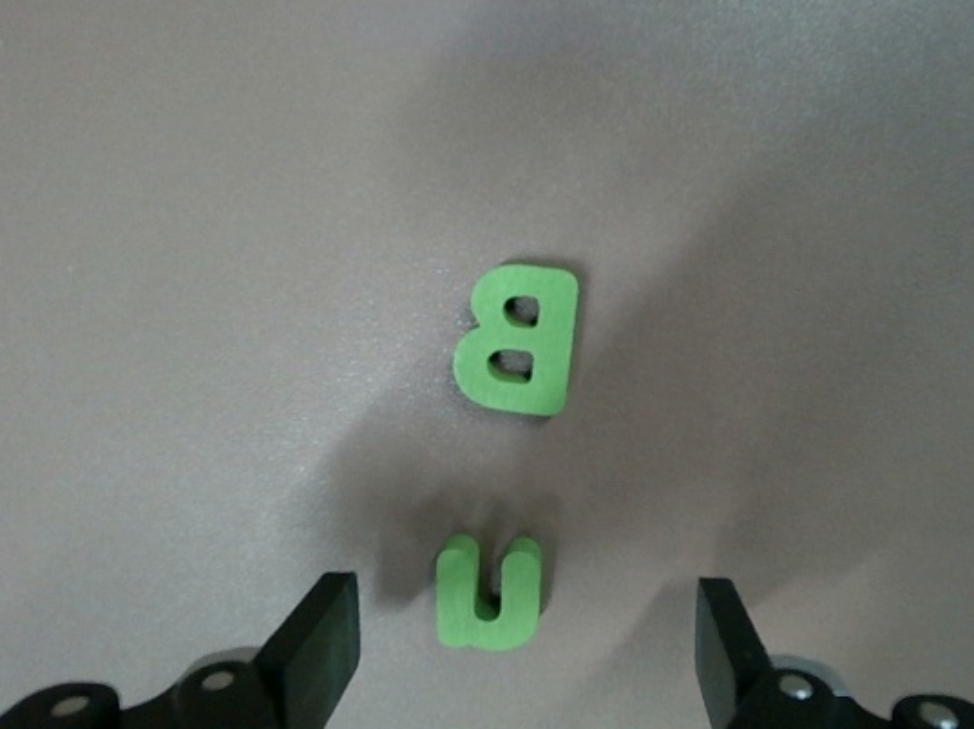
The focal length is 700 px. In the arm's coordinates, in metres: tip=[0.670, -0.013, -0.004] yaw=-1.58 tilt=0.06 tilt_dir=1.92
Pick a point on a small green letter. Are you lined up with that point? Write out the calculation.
Small green letter: at (538, 393)
Where the gripper would land: (526, 621)
Error right in the picture ≈ 0.005 m
Error up in the picture ≈ 0.056 m
Picture right, in the arm's axes = (cos(yaw), sin(yaw)) = (cos(-1.58), sin(-1.58)) = (-0.009, -1.000)
Picture up, in the arm's axes = (-sin(yaw), cos(yaw)) = (1.000, -0.009)
Move = error right * picture right + error up * picture up = 0.005 * (-0.009, -1.000) + 0.056 * (1.000, -0.009) = (0.056, -0.006) m
Target = tip + move = (0.670, -0.013) + (0.056, -0.006) = (0.726, -0.019) m
Length of the move = sqrt(0.056^2 + (-0.006)^2) = 0.056 m
Lined up (within 0.02 m)? 0.056 >= 0.02, so no
